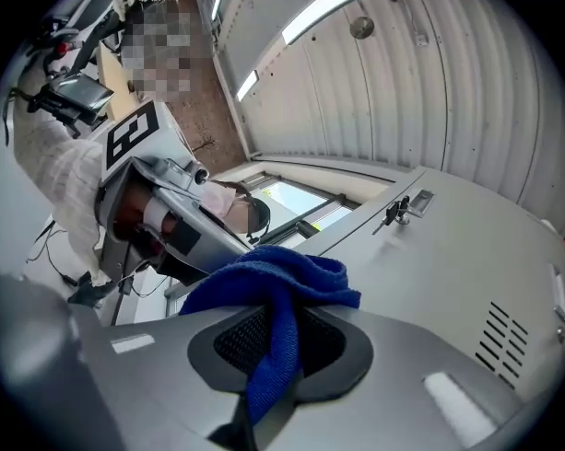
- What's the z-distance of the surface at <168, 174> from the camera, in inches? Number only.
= 3.4
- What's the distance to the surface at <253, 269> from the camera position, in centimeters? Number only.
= 8.8
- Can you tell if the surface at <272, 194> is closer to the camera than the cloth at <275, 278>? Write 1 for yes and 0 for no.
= 0
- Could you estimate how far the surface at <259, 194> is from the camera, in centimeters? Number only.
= 252.2
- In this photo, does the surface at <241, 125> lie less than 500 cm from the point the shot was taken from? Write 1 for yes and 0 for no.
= 1
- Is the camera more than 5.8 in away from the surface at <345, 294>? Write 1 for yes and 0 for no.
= 0
